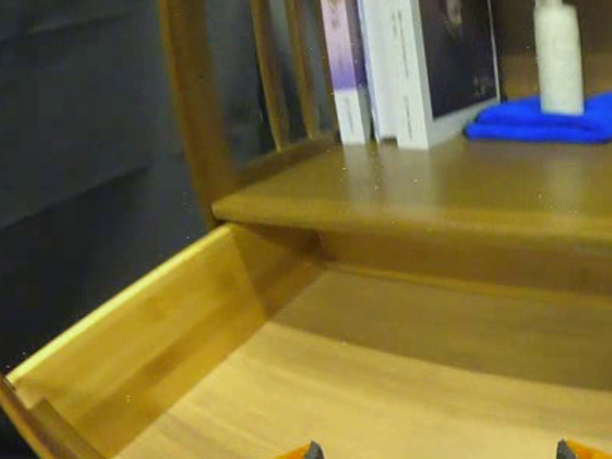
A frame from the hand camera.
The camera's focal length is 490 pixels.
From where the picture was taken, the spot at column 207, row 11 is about 0.908 m away.
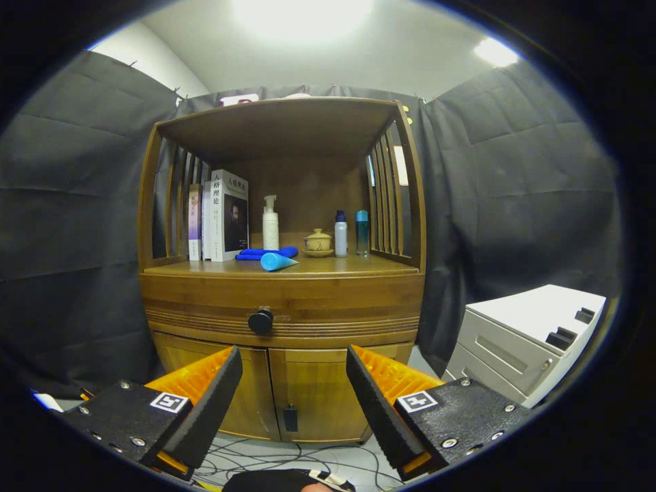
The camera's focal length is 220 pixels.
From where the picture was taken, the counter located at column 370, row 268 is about 0.394 m away.
